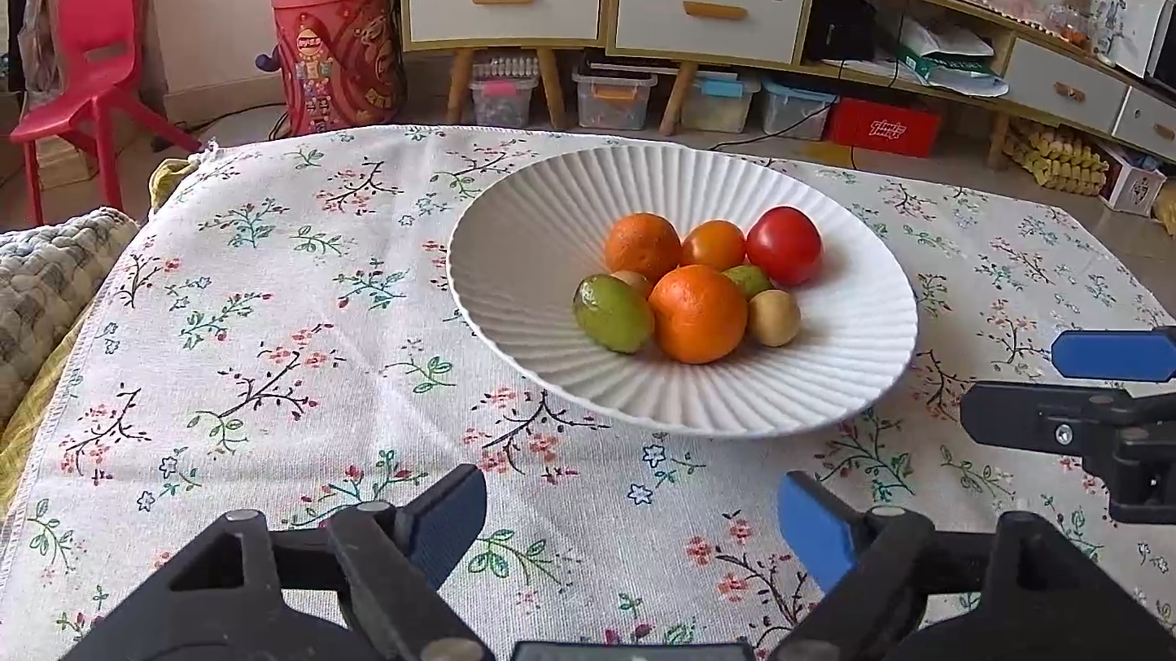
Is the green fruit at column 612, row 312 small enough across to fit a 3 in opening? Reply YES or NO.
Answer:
YES
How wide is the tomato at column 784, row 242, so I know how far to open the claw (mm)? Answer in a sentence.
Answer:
For the tomato at column 784, row 242, the width is 38 mm.
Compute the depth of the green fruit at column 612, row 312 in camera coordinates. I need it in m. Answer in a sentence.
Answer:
The camera sees the green fruit at column 612, row 312 at a depth of 0.239 m.
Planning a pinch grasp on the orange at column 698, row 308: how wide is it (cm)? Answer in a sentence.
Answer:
Edge to edge, the orange at column 698, row 308 spans 3.8 cm.
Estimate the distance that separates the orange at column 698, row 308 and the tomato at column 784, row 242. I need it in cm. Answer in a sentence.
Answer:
The estimated distance from the tomato at column 784, row 242 to the orange at column 698, row 308 is 6.7 cm.
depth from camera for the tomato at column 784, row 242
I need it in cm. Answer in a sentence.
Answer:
The depth of the tomato at column 784, row 242 is 28.1 cm.
